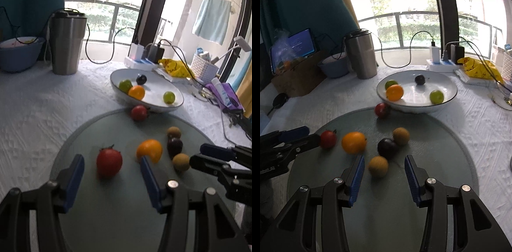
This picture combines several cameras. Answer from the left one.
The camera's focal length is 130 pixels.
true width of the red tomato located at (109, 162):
2.9cm
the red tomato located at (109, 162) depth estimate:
13.9cm
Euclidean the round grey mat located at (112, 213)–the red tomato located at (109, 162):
5.8cm
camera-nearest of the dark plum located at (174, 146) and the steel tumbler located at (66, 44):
the dark plum
